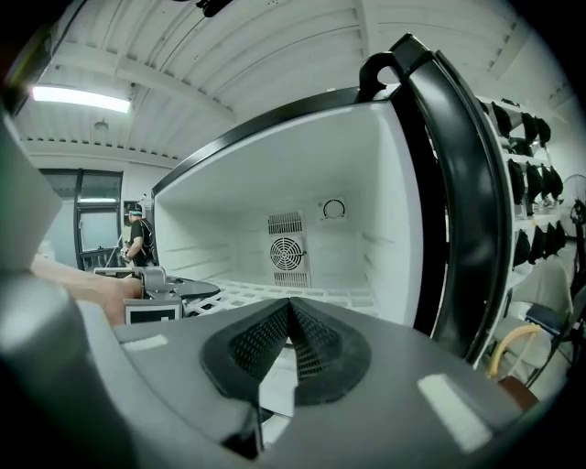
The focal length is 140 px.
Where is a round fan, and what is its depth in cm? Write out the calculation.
Position in the image: (286, 251)
Endpoints: (271, 246), (300, 261)
Size in pixels = √((300 - 271)² + (261 - 246)²) = 33 px
Actual size ≈ 9.1 cm
Depth = focal length × actual size / size in pixels = 140 × 9.1 / 33 = 38.6 cm
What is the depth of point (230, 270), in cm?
41.5
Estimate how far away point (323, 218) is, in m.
0.330
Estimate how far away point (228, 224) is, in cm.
41.1
